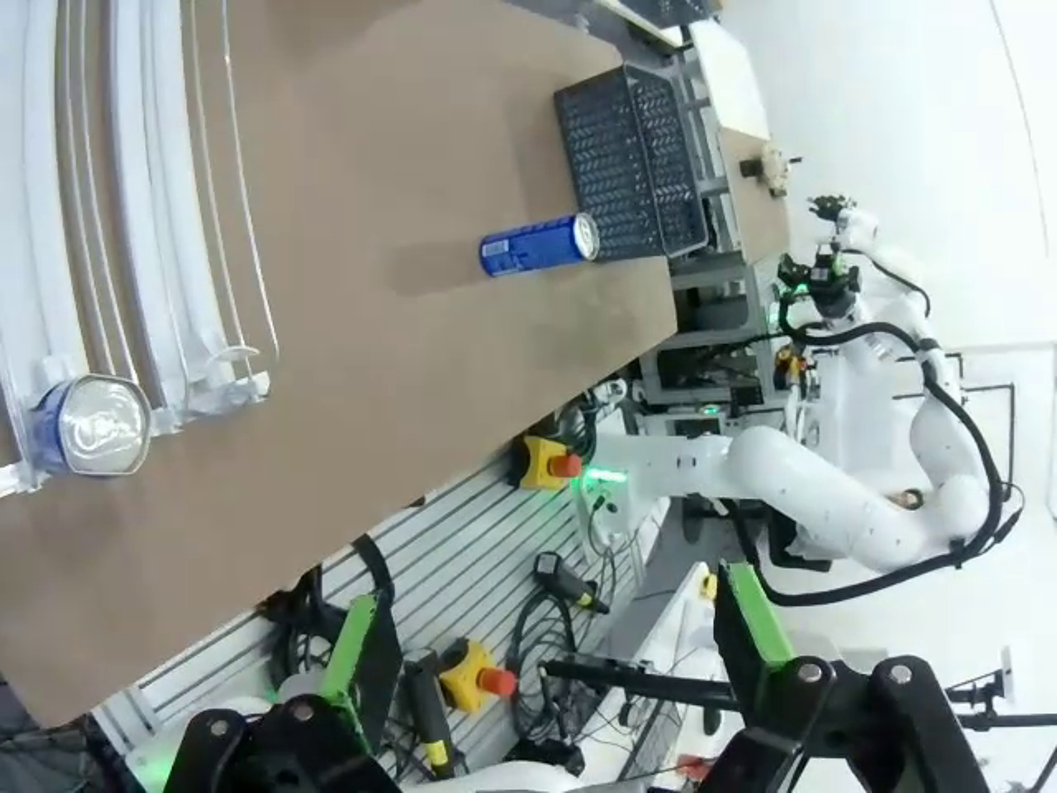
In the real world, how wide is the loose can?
~5.1 centimeters
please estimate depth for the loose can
~63.7 centimeters
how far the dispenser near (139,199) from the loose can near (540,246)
~41.4 centimeters
